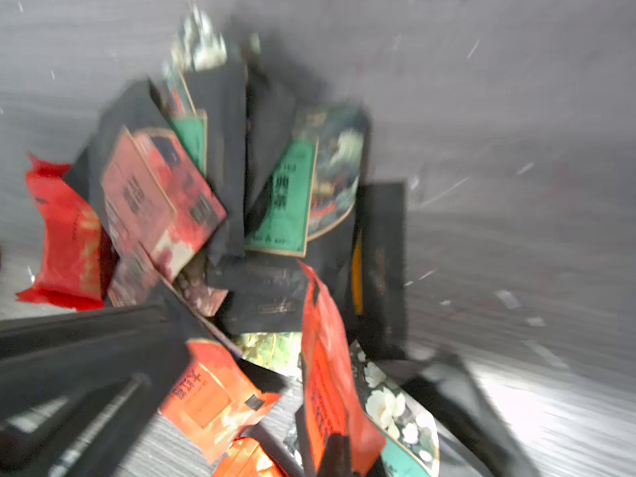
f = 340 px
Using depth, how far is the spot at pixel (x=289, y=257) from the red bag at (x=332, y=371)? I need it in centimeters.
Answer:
6.4 cm
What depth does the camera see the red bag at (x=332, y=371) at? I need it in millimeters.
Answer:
101 mm
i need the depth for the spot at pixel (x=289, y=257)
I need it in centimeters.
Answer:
15.6 cm
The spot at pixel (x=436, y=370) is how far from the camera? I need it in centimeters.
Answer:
15.0 cm
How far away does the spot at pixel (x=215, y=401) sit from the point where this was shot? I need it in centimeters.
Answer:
18.9 cm
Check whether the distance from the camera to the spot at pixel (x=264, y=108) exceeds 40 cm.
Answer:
nope
